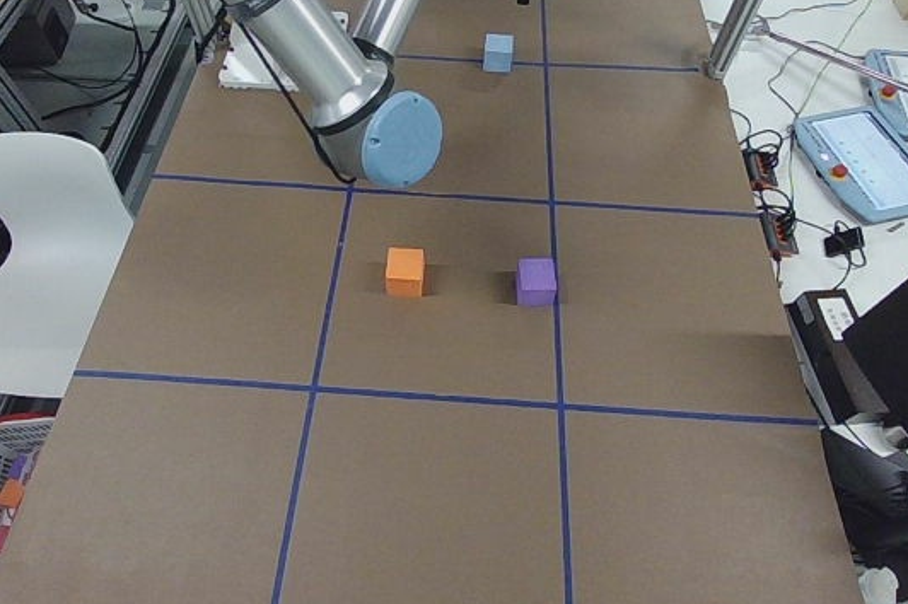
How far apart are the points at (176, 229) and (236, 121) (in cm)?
28.4
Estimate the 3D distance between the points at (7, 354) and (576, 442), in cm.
129.6
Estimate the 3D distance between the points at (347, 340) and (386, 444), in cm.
18.6
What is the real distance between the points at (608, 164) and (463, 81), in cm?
37.8
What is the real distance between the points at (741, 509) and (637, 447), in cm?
16.0
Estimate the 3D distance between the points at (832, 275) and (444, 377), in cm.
81.9
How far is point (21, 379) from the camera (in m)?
1.432
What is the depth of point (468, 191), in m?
1.248
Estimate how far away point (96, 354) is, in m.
1.053
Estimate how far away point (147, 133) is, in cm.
242.7
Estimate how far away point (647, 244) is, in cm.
117.5
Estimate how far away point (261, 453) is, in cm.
95.9
